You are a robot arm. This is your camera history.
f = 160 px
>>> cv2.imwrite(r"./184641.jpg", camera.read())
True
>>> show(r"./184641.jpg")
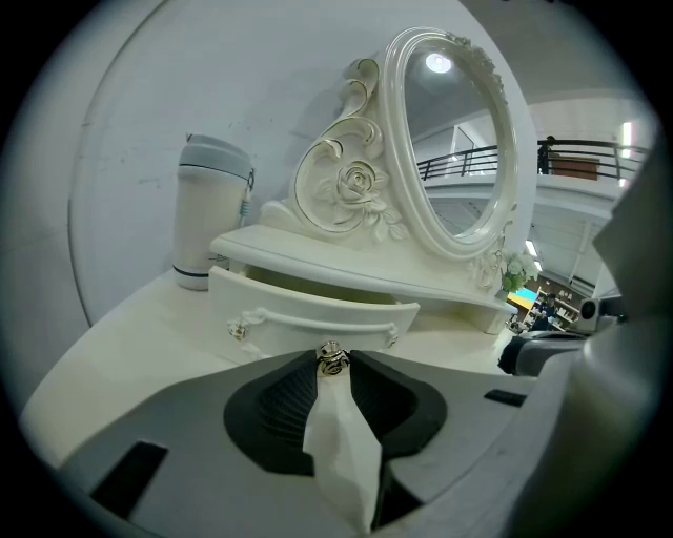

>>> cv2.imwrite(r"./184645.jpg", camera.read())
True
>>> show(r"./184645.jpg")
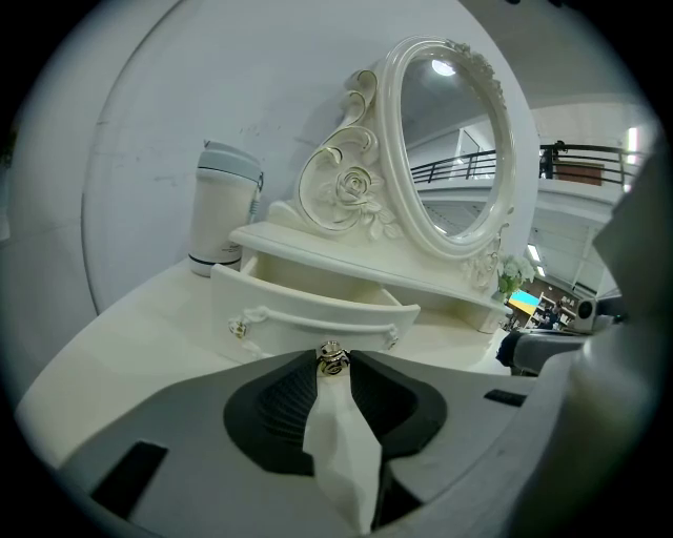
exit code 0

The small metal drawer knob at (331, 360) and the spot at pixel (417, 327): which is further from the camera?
That's the spot at pixel (417, 327).
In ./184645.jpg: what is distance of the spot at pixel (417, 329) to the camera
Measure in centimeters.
26.3 centimeters, roughly.
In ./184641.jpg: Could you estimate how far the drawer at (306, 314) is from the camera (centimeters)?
About 10.7 centimeters.
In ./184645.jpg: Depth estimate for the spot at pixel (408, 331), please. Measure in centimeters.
24.7 centimeters or so.
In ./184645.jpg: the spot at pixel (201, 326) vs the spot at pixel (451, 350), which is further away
The spot at pixel (451, 350), by depth.
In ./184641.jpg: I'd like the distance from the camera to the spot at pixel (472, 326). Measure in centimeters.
33.9 centimeters.
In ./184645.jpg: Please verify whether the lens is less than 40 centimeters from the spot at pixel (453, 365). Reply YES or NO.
YES
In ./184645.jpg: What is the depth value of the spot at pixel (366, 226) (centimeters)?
Looks like 28.1 centimeters.
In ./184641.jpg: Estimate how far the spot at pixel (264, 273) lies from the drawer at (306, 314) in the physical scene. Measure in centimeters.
It's about 4.4 centimeters.
